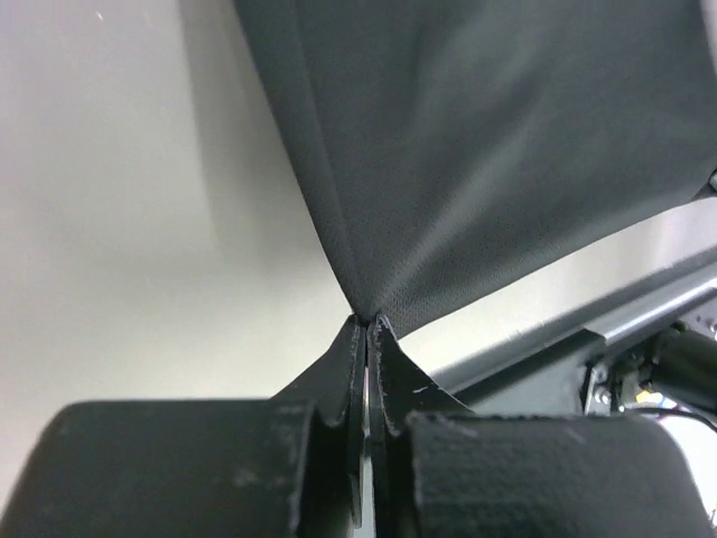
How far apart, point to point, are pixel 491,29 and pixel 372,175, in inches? approx. 3 in
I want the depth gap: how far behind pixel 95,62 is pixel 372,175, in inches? approx. 2 in
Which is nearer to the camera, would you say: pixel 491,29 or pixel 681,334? pixel 491,29
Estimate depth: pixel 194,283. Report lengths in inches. approx. 7 in
